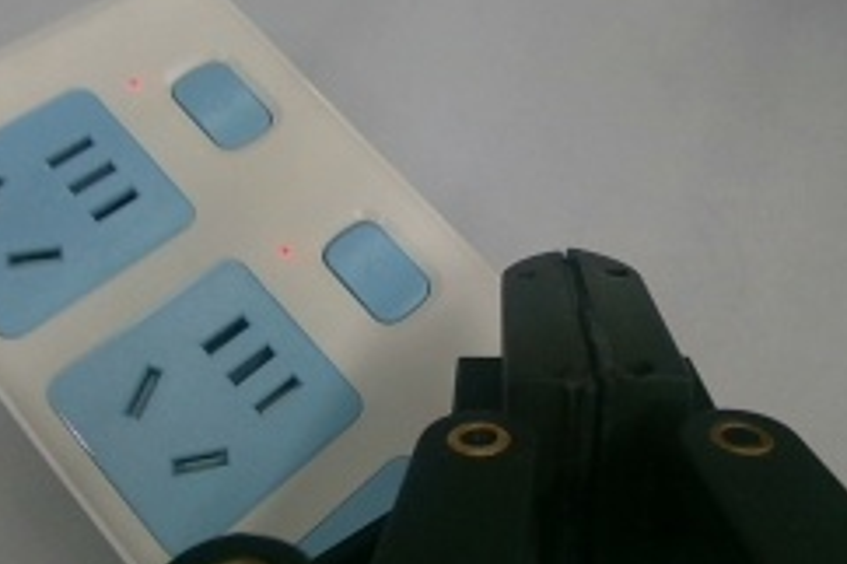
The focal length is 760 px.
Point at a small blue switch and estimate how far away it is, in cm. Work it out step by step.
Pixel: (218, 99)
Opposite edges: (200, 126), (244, 82)
Size in pixels = √((244 - 200)² + (126 - 82)²) = 62 px
True size ≈ 1.2 cm
Depth = focal length · true size / size in pixels = 760 · 1.2 / 62 = 14.7 cm
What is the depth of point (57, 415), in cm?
11.0
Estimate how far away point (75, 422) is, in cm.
11.0
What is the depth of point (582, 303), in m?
0.093
